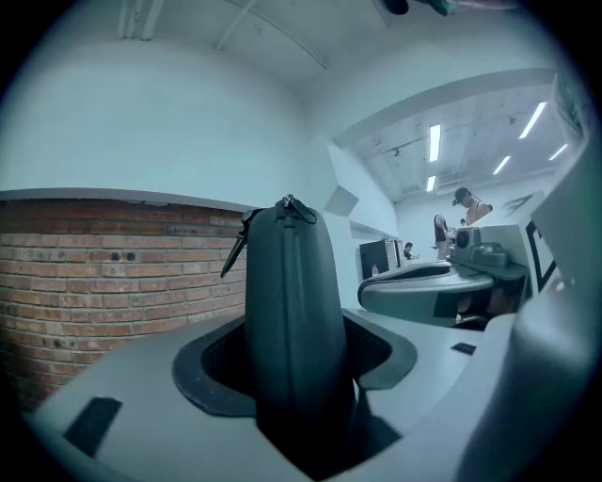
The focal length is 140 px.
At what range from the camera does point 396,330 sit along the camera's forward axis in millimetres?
44
